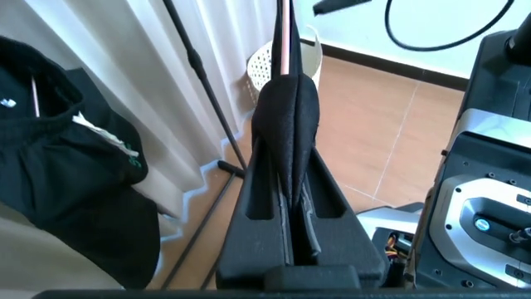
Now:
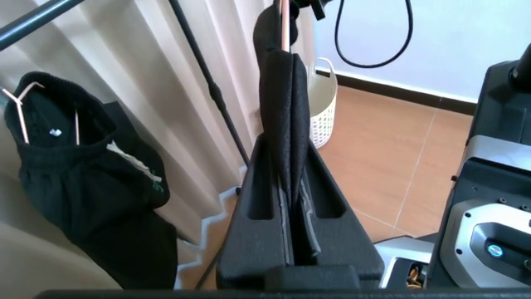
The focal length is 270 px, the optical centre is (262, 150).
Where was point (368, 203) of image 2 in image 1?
[350, 175]
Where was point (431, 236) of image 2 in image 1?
[409, 206]
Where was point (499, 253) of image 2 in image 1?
[486, 227]
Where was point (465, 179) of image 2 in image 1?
[456, 154]
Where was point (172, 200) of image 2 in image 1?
[150, 175]
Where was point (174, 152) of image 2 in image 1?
[151, 124]
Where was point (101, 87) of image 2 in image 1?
[62, 51]
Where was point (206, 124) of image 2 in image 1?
[185, 95]
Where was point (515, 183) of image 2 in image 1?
[505, 158]
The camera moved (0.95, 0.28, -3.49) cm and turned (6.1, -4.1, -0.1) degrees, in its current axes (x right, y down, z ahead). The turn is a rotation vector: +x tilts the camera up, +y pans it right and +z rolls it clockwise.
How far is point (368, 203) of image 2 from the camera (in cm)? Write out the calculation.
In image 1: (350, 175)
Lens distortion: small
With the camera's turn undone = (350, 175) rotated by (-6.1, 4.1, 0.1) degrees = (373, 206)
Parallax in x = 373 - 368 = 5 px, too small to triangulate
Depth ≈ 134.2 cm
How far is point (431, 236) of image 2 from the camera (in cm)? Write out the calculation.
In image 1: (409, 206)
Lens distortion: small
With the camera's turn undone = (409, 206) rotated by (-6.1, 4.1, 0.1) degrees = (440, 240)
Parallax in x = 440 - 431 = 9 px, too small to triangulate
Depth ≈ 100.8 cm
